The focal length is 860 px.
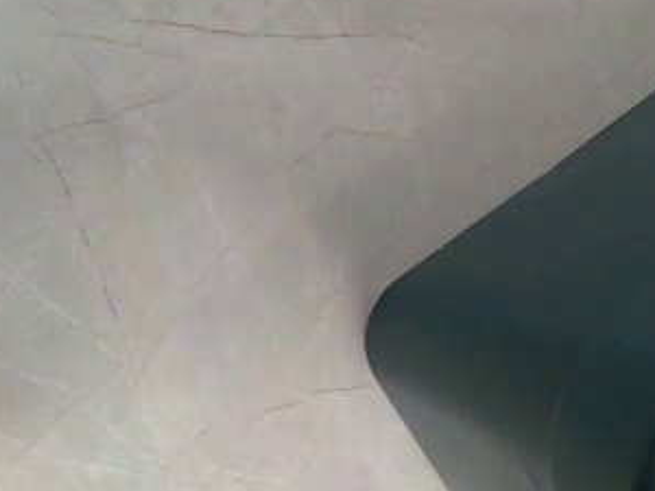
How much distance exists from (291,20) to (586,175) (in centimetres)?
5.2

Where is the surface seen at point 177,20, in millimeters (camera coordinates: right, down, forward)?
(-21, -32, 129)

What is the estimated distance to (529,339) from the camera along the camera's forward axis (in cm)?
9.4

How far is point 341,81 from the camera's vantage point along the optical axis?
0.137m

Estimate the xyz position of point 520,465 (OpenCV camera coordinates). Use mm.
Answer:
(21, 25, 93)

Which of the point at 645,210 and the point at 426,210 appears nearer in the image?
the point at 645,210

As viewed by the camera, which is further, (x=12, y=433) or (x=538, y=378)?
(x=12, y=433)

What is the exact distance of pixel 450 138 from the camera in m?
0.144

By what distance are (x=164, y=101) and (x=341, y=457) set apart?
0.062 meters

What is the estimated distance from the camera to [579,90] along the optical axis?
0.151 meters

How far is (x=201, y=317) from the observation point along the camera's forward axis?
0.133 metres

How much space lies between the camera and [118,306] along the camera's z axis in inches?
5.10

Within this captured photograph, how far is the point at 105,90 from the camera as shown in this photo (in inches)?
5.00

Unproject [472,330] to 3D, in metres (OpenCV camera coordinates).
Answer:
(0.018, 0.011, 0.107)

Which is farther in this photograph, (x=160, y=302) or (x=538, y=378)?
(x=160, y=302)

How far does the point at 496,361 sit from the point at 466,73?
0.206 ft

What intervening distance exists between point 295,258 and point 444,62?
4.1 cm

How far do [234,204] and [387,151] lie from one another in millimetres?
26

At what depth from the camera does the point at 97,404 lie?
0.425 ft

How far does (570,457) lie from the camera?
8.0cm
